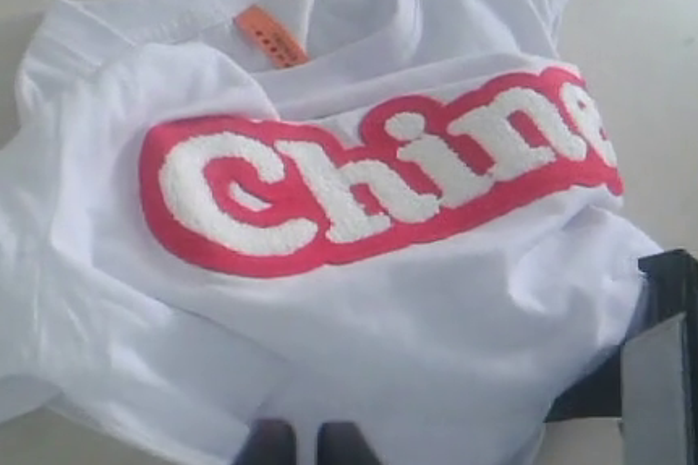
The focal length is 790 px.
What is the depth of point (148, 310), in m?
0.271
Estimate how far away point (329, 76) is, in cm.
35.6
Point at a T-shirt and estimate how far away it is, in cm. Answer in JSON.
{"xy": [376, 329], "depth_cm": 28.3}
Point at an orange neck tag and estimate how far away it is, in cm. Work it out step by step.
Position in the image: (271, 34)
Endpoints: (243, 11), (297, 65)
Size in pixels = sqrt((297 - 243)^2 + (65 - 11)^2) = 76 px
Actual size: about 3.4 cm
Depth = focal length * actual size / size in pixels = 790 * 3.4 / 76 = 35.3 cm
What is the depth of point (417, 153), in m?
0.324
